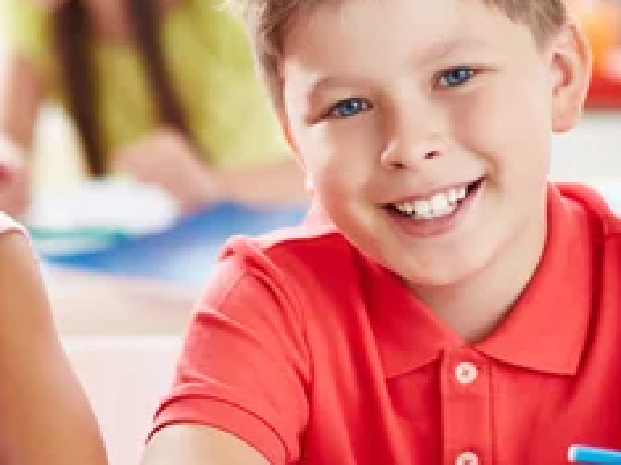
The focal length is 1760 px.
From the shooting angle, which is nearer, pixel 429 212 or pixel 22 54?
pixel 429 212

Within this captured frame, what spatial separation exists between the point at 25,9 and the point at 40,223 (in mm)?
839

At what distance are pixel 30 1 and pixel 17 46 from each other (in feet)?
0.48

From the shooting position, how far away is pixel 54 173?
3859mm

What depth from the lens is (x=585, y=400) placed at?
3.94ft

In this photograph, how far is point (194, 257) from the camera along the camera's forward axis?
6.40 ft

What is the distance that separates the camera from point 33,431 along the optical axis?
110 centimetres

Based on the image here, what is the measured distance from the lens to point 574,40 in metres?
1.25

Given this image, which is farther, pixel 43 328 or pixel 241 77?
pixel 241 77

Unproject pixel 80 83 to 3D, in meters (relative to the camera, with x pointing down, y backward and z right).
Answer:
(-0.25, -2.94, -0.39)

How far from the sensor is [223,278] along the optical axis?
1.20 meters

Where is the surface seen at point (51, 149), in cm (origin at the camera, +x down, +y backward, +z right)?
(-19, -401, -59)

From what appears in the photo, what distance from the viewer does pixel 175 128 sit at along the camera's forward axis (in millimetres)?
2824

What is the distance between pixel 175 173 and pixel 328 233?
3.91 feet

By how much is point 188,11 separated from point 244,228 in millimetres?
768

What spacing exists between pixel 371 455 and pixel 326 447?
0.12ft

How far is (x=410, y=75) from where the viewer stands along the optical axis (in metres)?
1.12

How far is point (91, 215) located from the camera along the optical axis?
87.0 inches

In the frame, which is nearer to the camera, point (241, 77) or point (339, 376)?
point (339, 376)

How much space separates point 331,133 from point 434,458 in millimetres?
239

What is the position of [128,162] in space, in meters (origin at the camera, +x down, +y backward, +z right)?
(-0.10, -2.55, -0.26)
